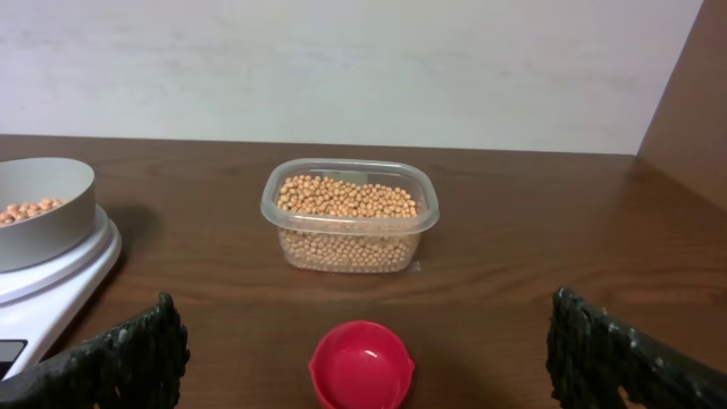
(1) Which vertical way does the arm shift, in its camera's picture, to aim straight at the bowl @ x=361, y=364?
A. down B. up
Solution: A
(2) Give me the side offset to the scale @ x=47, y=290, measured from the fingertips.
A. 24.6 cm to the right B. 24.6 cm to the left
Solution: B
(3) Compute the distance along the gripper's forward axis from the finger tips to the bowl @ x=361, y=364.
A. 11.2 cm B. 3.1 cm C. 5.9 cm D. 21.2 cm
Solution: A
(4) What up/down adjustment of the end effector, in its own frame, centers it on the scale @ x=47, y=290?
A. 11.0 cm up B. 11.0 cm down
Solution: B
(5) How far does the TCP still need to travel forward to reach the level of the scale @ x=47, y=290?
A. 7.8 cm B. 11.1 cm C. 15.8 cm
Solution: C
